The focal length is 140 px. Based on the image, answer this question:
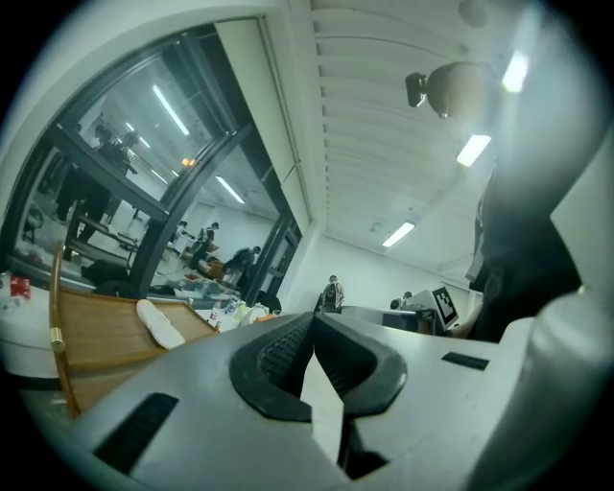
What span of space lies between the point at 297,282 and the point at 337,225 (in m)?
1.802

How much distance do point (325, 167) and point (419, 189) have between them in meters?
1.510

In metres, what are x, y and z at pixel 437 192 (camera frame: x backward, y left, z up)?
(-1.638, -1.881, 0.768)

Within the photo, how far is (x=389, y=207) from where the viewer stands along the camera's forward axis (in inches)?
95.51

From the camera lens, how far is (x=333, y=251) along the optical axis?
406.2 cm

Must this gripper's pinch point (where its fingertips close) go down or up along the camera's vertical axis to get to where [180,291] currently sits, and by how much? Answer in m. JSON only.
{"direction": "down", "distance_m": 0.452}

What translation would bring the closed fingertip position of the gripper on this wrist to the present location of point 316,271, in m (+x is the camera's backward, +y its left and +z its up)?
(-3.761, -0.178, -0.687)

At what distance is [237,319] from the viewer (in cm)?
139.2

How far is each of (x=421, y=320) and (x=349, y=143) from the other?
2.124 meters

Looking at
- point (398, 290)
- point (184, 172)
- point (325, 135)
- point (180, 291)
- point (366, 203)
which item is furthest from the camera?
point (398, 290)

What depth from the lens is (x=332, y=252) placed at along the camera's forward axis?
4.050m

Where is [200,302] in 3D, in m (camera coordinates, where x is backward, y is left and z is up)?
(-1.204, 1.103, -0.587)

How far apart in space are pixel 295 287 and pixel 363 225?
84.90 inches

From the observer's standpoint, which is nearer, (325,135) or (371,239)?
(325,135)

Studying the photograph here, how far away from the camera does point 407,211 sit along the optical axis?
7.507 feet

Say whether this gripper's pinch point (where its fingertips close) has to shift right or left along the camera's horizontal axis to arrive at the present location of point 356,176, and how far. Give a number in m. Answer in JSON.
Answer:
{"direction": "right", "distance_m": 0.748}

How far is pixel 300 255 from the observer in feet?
10.651

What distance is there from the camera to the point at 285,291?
117.42 inches

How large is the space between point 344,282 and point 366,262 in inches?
33.61

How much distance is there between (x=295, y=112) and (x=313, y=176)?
3.258 ft

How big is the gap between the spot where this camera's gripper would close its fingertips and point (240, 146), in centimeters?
175.5

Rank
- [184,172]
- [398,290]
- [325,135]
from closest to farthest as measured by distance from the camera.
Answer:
[184,172] < [325,135] < [398,290]

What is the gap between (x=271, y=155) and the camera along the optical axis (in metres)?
1.342

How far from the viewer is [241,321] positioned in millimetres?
1399

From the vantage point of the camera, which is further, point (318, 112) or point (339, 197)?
point (339, 197)

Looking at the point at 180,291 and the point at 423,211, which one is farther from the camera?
the point at 423,211

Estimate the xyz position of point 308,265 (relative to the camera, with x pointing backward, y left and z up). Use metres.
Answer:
(-3.689, 0.021, -0.530)
